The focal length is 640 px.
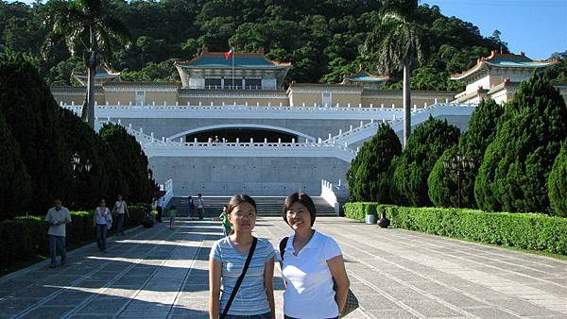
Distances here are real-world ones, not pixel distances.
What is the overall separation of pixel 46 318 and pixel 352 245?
34.4 feet

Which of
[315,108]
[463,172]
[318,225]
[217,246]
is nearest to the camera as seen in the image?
[217,246]

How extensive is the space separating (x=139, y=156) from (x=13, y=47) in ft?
191

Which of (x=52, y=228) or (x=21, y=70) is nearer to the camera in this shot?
(x=52, y=228)

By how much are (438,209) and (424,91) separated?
35.9m

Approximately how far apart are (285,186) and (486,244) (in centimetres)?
2557

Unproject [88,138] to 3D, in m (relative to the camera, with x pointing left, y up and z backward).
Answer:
(6.07, 0.66, -19.91)

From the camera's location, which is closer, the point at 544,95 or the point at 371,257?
the point at 371,257

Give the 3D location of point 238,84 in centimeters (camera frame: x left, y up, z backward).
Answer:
(423, 708, -6038)

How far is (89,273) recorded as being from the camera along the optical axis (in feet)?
36.3

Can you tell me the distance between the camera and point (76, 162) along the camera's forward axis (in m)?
19.1

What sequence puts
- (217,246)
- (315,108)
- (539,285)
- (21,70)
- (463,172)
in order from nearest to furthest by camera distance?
(217,246) → (539,285) → (21,70) → (463,172) → (315,108)

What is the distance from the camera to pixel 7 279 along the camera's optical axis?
32.9 feet

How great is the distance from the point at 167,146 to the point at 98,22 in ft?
49.2

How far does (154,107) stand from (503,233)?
36.3 m

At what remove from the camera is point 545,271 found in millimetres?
11062

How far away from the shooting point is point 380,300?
8320mm

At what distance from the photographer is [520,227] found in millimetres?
14922

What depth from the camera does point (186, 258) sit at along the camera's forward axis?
13680 millimetres

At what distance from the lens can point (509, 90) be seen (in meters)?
47.5

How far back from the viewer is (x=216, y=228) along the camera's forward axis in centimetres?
2402

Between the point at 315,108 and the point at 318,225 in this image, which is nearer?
the point at 318,225

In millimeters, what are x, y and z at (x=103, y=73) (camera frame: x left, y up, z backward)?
(18079, 8683, -64312)
